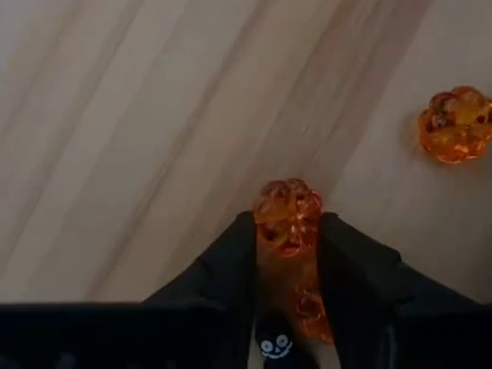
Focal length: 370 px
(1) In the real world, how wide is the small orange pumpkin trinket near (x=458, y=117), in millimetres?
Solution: 21 mm
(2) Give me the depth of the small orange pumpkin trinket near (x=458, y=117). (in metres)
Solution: 0.109 m
